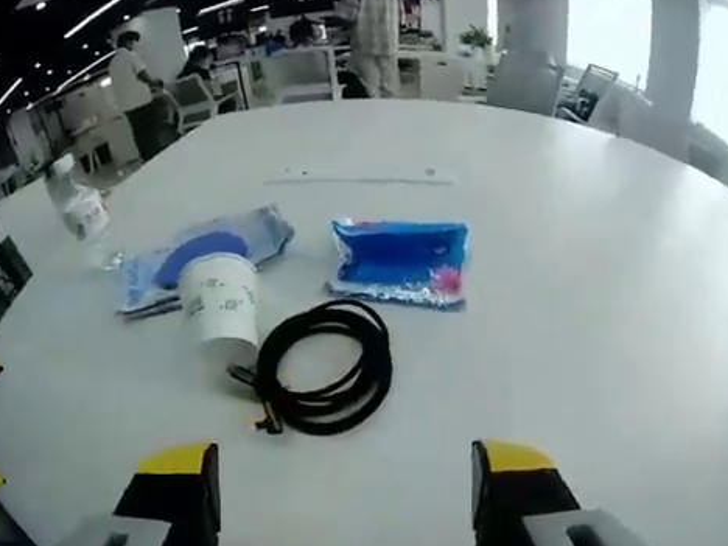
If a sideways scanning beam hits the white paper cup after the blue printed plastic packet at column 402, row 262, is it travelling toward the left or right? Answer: left
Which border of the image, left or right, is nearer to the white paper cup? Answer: left
